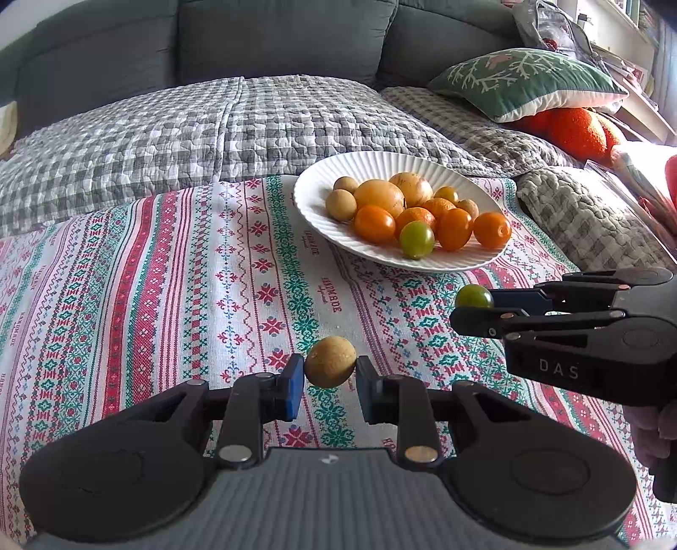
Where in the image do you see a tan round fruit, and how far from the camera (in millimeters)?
(330, 362), 145 millimeters
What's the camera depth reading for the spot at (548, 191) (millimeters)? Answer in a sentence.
The spot at (548, 191) sits 343 millimeters from the camera.
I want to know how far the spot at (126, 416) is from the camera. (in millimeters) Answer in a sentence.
The spot at (126, 416) lies at roughly 67 millimeters from the camera.
